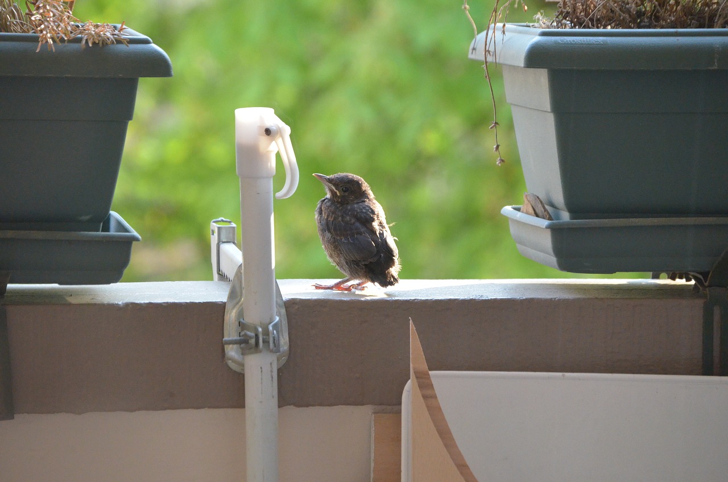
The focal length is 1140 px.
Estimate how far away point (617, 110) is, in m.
0.966
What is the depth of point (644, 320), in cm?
102.7
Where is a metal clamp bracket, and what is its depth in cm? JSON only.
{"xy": [257, 338], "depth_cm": 94.9}
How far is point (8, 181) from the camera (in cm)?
95.0
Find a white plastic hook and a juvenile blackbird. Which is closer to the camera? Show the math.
White plastic hook: at (264, 147), depth ≈ 93.0 cm
Juvenile blackbird: at (356, 234), depth ≈ 104.3 cm
Compare the depths: 93.0 < 104.3
Closer: white plastic hook
